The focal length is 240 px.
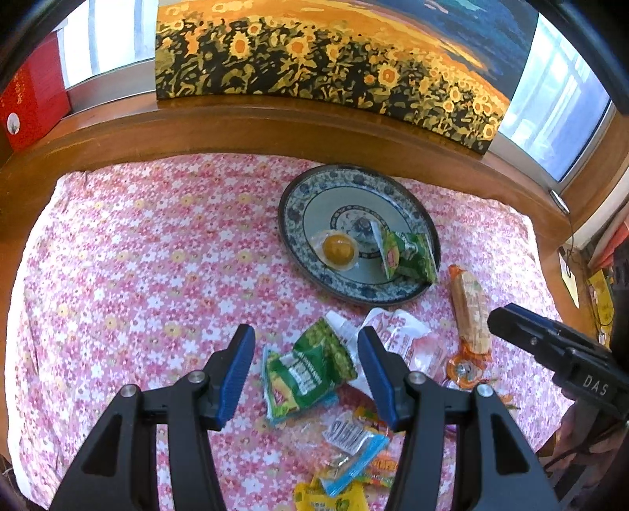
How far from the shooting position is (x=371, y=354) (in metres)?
0.095

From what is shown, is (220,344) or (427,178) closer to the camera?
(220,344)

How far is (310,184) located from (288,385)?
0.667 feet

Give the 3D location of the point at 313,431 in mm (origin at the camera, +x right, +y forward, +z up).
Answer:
(6, 126, -103)

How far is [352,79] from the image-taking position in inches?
8.37

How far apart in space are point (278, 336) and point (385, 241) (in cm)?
12.3

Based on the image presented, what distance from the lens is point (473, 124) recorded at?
24.8 centimetres

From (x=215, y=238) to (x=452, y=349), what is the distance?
0.248m

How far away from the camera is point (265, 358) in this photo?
0.520ft

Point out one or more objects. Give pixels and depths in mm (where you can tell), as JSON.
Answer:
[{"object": "green snack packets", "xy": [314, 370], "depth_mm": 134}, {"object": "sunflower painting", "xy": [314, 51]}, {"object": "wooden ledge", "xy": [255, 122], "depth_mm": 218}, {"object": "glossy glazed ceramic plate", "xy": [298, 204], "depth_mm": 241}, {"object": "matt cotton-like floral cloth", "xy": [157, 256], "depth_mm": 189}]

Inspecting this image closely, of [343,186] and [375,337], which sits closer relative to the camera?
[375,337]

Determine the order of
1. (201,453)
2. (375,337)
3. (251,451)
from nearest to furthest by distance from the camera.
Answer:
(201,453) < (375,337) < (251,451)

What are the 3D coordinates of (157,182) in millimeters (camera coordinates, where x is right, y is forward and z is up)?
(-163, 219, 94)

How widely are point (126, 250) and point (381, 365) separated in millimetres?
231

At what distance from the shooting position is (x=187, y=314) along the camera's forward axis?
0.168 meters

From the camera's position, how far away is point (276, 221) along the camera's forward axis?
9.03 inches

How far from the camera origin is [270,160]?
0.245 m

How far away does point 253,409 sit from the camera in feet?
0.473
